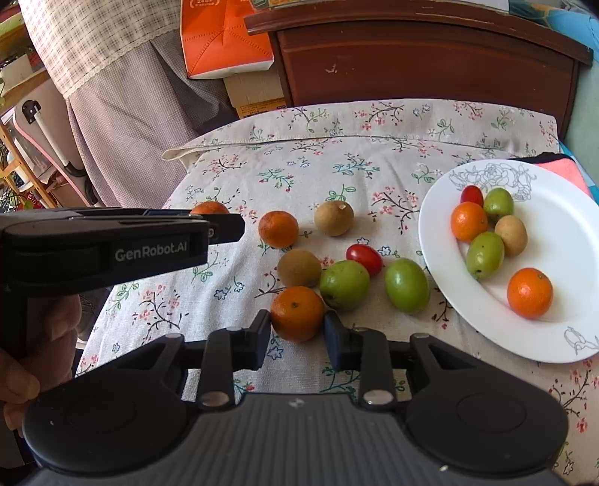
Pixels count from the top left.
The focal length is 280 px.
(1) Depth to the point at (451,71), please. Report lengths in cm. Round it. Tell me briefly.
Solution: Measured from the camera, the point at (451,71) is 26cm away.
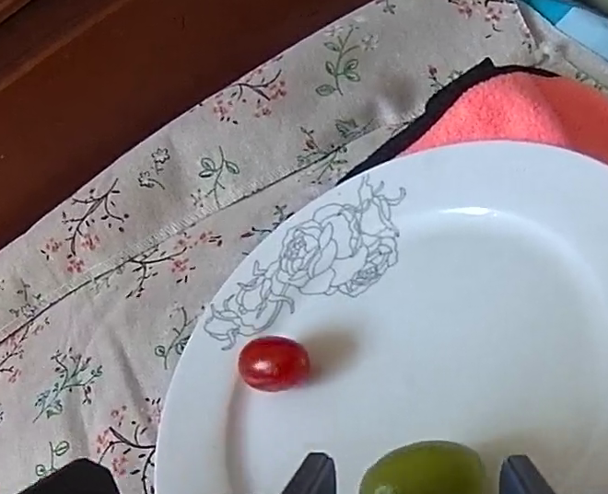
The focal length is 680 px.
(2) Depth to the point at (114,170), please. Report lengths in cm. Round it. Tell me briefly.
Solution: Measured from the camera, the point at (114,170) is 38cm away.
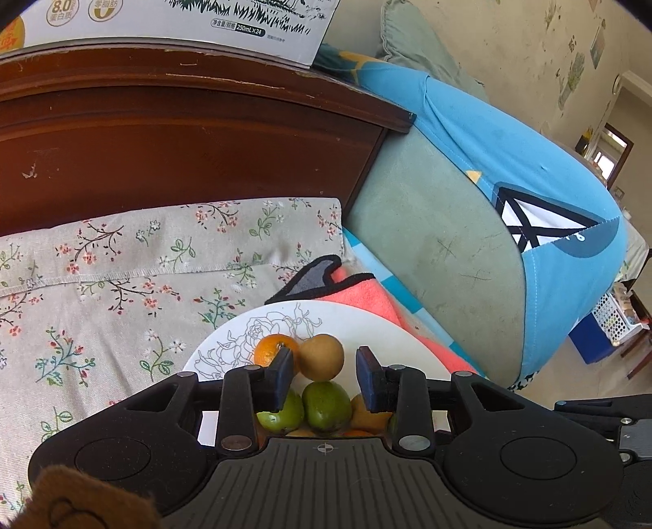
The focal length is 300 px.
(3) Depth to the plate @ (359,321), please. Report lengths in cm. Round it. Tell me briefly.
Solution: Measured from the camera, the plate @ (359,321) is 24cm away.
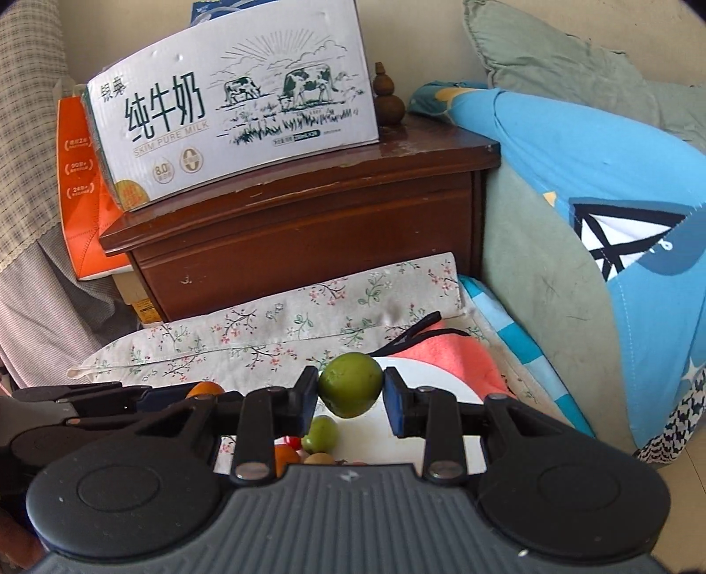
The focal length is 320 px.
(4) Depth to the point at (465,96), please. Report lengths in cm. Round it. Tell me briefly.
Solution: Measured from the camera, the point at (465,96) is 37cm away.
